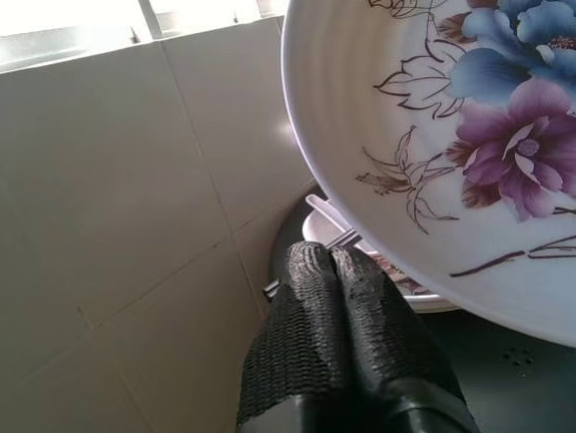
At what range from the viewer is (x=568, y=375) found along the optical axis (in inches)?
8.81

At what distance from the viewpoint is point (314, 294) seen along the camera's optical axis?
7.1 cm

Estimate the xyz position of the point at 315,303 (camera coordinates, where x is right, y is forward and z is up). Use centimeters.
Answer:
(0.5, 6.9, -1.5)

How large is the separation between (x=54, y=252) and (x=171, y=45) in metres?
0.243

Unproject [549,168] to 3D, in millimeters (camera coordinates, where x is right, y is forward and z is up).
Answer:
(84, 126, 15)

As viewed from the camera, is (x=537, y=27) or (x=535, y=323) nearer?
(x=535, y=323)

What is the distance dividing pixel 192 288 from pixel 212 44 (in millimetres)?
289

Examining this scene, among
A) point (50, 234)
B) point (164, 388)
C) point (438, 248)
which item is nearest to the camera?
point (438, 248)

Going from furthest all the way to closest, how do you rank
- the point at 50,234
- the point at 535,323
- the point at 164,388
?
the point at 164,388 > the point at 50,234 > the point at 535,323

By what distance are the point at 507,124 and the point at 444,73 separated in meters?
0.029

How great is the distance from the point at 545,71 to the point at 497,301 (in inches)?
3.07

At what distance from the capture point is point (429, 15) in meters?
0.146

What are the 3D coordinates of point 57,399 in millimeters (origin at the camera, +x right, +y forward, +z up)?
(-209, 376, -167)

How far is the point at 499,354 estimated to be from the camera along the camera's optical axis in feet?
0.824

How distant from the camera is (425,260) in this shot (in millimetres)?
122

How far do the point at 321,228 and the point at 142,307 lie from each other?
212mm

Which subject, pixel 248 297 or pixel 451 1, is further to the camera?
pixel 248 297

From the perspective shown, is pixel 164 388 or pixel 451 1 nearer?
pixel 451 1

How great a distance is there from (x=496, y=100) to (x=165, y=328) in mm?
417

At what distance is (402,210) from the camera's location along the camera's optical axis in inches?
5.21

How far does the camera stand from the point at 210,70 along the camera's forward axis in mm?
482

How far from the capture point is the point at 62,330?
37.5 centimetres

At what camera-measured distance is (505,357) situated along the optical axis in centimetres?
25.0
